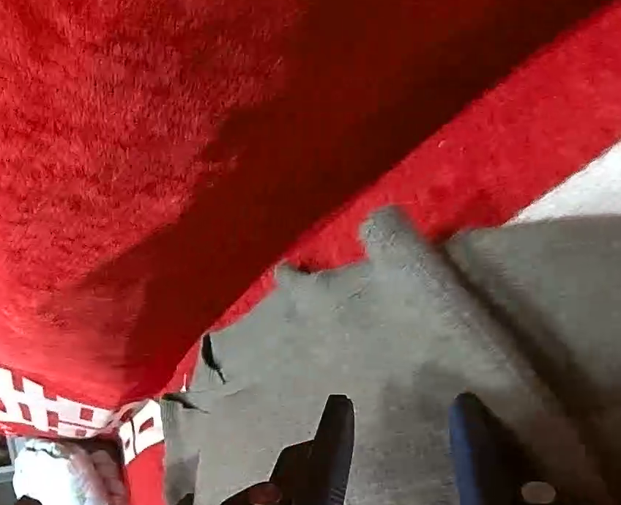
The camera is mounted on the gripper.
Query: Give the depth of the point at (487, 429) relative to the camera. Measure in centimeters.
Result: Close to 8.3 centimeters.
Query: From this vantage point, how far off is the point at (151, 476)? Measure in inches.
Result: That's 23.8 inches.
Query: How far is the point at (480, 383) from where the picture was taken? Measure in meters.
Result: 0.103 meters from the camera.
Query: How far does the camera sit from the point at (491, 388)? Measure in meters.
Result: Estimated at 0.099 meters.
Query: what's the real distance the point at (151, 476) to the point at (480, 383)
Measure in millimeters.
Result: I get 655 millimeters.
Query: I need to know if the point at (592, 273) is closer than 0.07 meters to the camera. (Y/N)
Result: N
